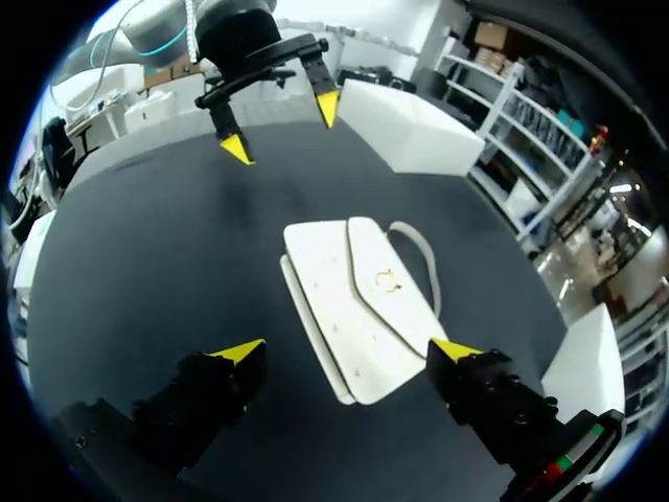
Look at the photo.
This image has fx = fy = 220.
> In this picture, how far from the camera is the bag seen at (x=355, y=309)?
Roughly 21.0cm from the viewpoint.
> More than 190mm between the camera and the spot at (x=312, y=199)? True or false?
True.
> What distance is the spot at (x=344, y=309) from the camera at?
Roughly 20.7cm.
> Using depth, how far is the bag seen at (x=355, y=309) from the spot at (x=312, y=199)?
They're about 22.8cm apart.
